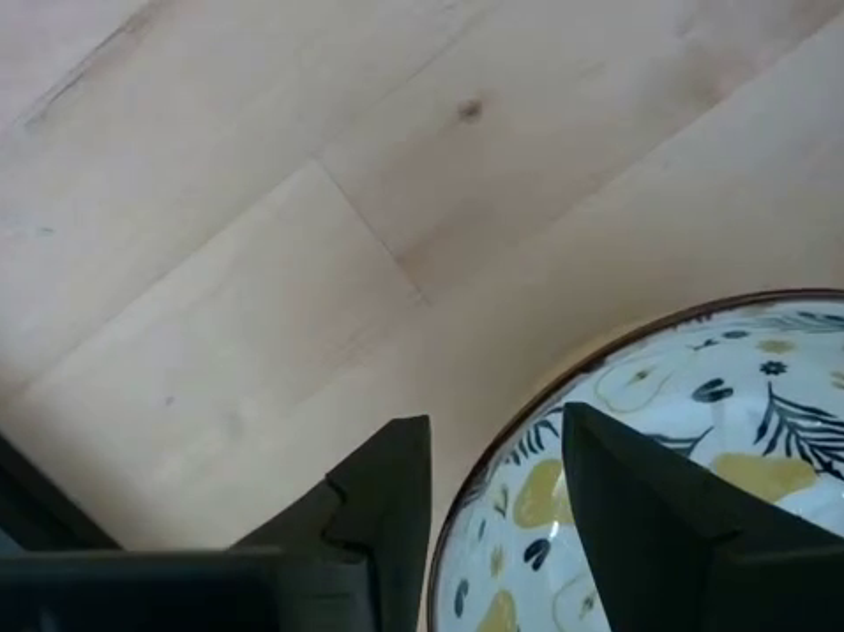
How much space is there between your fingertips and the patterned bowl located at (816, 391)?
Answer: Distance is 7.2 cm.
